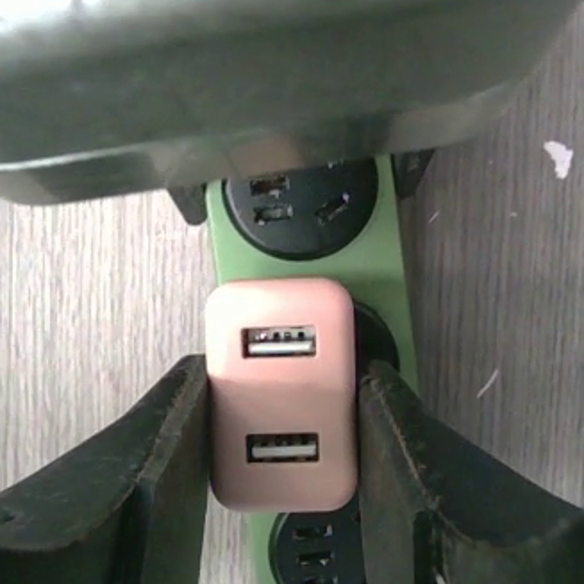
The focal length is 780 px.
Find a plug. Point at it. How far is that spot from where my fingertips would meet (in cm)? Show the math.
Where the fingertips would meet: at (280, 376), depth ≈ 14.9 cm
Plug: at (281, 370), depth ≈ 13.1 cm
Forward = object depth - fingertip depth = 13.1 - 14.9 = -1.8 cm
Right of the fingertips ≈ 0.0 cm
Down from the fingertips ≈ -0.3 cm
Distance = √(forward² + right² + down²) = √((-1.8)² + 0.0² + (-0.3)²) = 1.8 cm
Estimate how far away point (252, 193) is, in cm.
18.1
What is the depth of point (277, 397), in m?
0.131
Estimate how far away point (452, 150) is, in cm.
21.2
